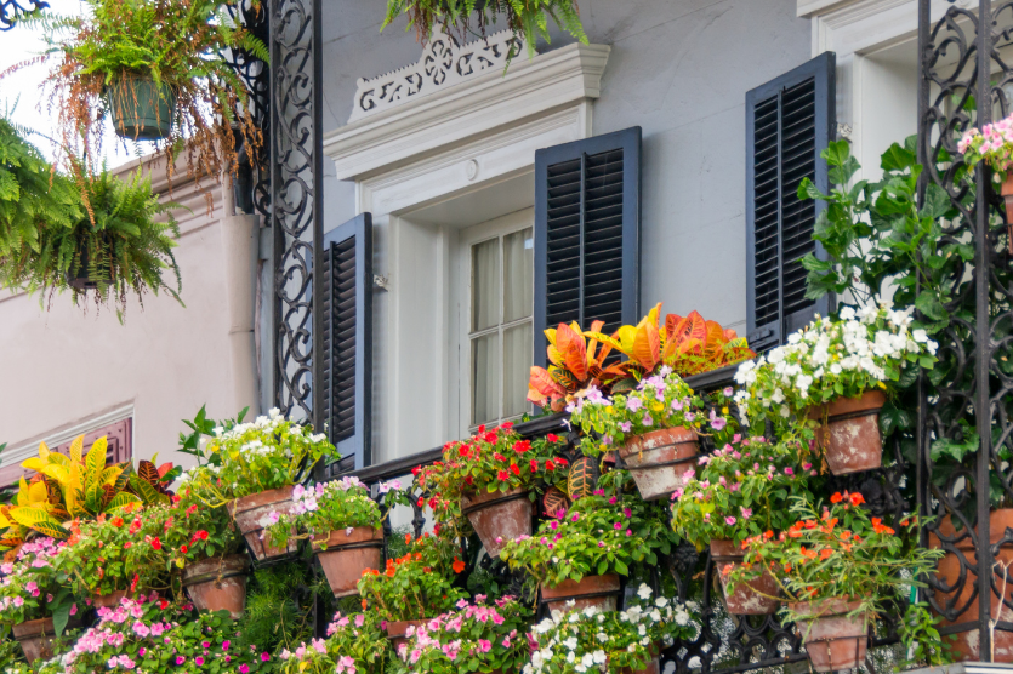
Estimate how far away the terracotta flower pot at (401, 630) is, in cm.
1201.6
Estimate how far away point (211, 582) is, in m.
13.711
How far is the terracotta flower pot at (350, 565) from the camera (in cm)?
1278.9
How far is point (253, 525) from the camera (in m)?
13.266
